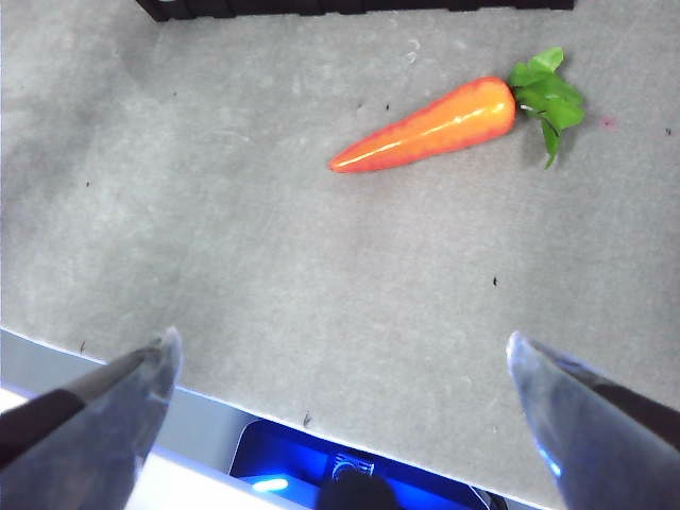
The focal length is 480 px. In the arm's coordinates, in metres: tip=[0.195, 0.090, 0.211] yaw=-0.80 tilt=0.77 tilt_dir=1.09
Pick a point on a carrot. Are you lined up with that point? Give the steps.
Carrot: at (475, 114)
Going straight down, the gripper lands at: (435, 394)
Gap right in the picture ≈ 0.042 m
Gap up in the picture ≈ 0.180 m
Picture right, in the arm's axes = (cos(yaw), sin(yaw)) = (cos(-0.80), sin(-0.80)) = (0.697, -0.717)
Picture up, in the arm's axes = (-sin(yaw), cos(yaw)) = (0.717, 0.697)
Move = gap right × picture right + gap up × picture up = 0.042 × (0.697, -0.717) + 0.180 × (0.717, 0.697) = (0.158, 0.095) m
New position = tip + move = (0.195, 0.090) + (0.158, 0.095) = (0.353, 0.185) m
Length of the move = √(0.158² + 0.095²) = 0.184 m
Lined up (within 0.02 m)? 0.184 ≥ 0.02, so no
